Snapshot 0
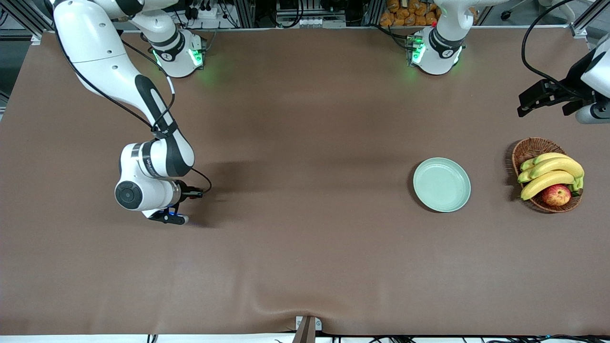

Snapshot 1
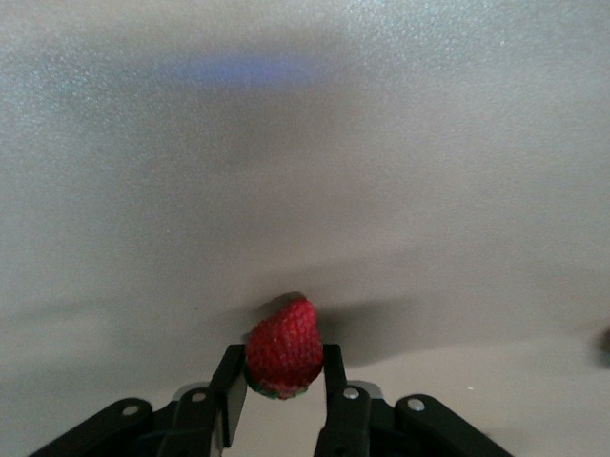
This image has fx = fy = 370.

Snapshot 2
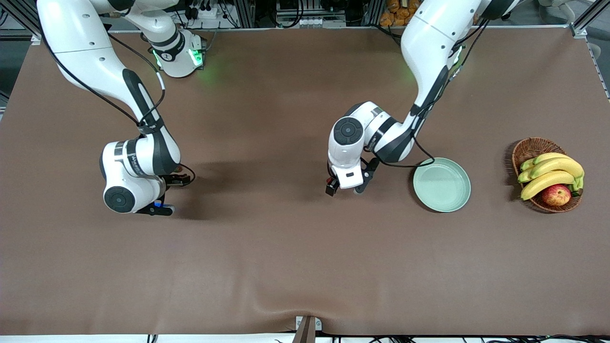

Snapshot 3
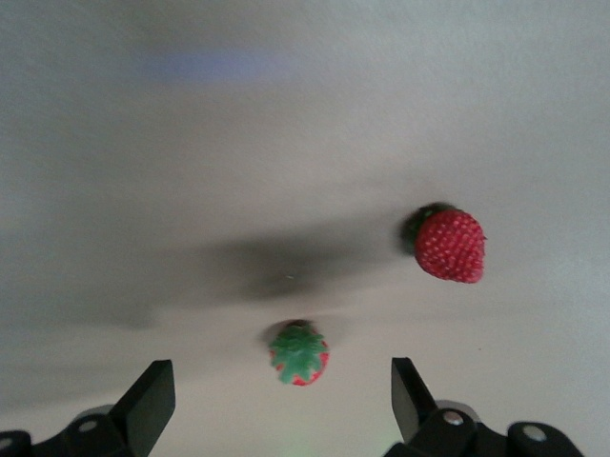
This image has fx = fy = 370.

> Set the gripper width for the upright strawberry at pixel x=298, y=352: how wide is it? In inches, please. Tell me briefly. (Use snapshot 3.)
Width-wise, the upright strawberry at pixel x=298, y=352 comes in at 1.2 in.
